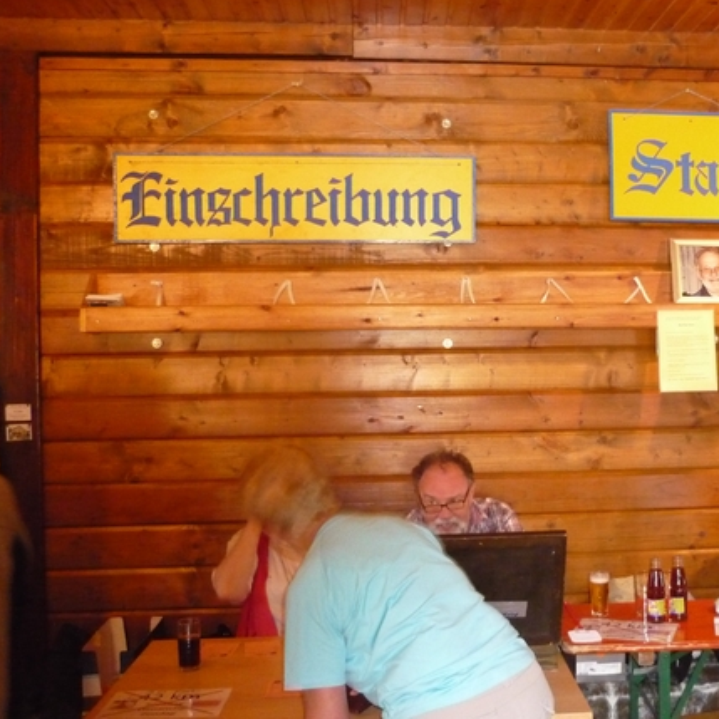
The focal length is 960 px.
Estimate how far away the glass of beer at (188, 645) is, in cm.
260.9
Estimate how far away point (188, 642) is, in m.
2.578
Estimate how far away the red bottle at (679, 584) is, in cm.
293.0
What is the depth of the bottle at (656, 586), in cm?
293.0
